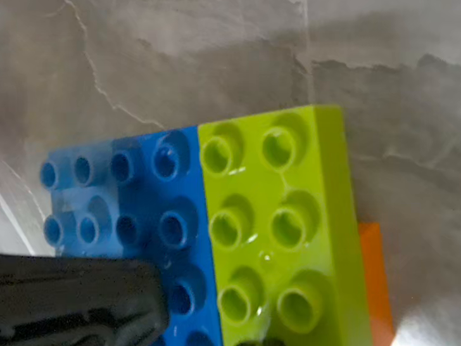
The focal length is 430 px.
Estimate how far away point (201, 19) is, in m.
0.154
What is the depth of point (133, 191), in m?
0.118
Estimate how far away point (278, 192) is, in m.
0.096
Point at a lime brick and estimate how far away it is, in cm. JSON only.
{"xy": [273, 160], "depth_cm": 9.5}
